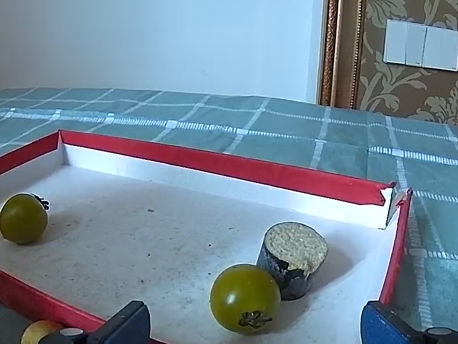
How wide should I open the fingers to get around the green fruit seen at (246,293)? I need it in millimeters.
Maybe 34 millimeters.
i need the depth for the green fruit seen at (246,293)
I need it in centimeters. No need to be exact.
Estimated at 20 centimeters.
